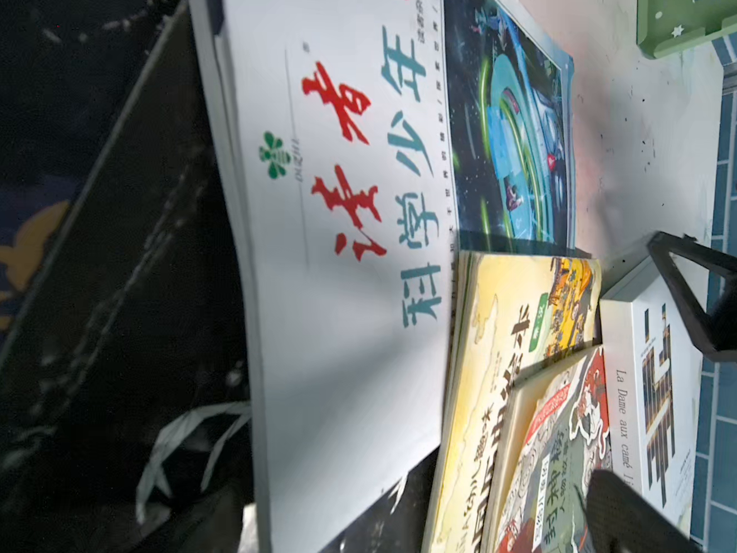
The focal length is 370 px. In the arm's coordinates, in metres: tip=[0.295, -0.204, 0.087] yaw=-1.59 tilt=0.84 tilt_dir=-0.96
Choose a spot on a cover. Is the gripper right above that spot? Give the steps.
Cover: pixel (529, 298)
Where the gripper would land: (369, 448)
Gap right in the image ≈ 0.101 m
Gap up in the image ≈ 0.033 m
Image right, in the arm's axes = (cos(yaw), sin(yaw)) = (cos(-1.59), sin(-1.59)) = (-0.019, -1.000)
Image up, in the arm's axes = (-sin(yaw), cos(yaw)) = (1.000, -0.019)
Move = gap right × image right + gap up × image up = 0.101 × (-0.019, -1.000) + 0.033 × (1.000, -0.019) = (0.031, -0.102) m
Goal = tip + move = (0.295, -0.204) + (0.031, -0.102) = (0.326, -0.306) m
Length of the move = √(0.031² + (-0.102)²) = 0.107 m
Lined up (within 0.02 m)? 0.107 ≥ 0.02, so no
